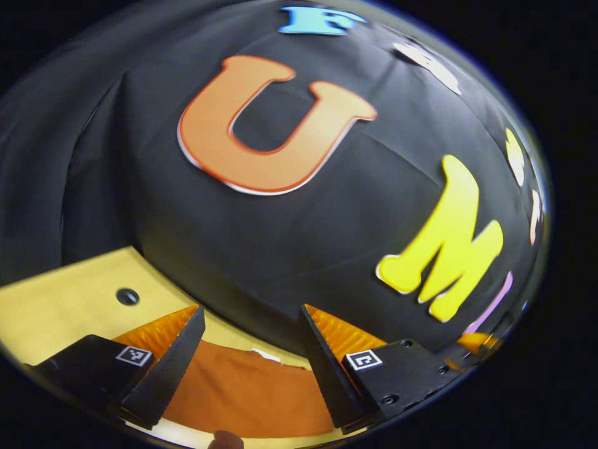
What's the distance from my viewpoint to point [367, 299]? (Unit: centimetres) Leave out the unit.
35.7
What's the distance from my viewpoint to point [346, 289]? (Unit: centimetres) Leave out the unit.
35.2
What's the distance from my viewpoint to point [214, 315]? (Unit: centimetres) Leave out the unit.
43.0
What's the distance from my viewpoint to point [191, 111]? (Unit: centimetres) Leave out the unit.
29.7
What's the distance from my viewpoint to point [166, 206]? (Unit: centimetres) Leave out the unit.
33.4
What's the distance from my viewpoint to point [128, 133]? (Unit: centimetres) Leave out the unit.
28.7
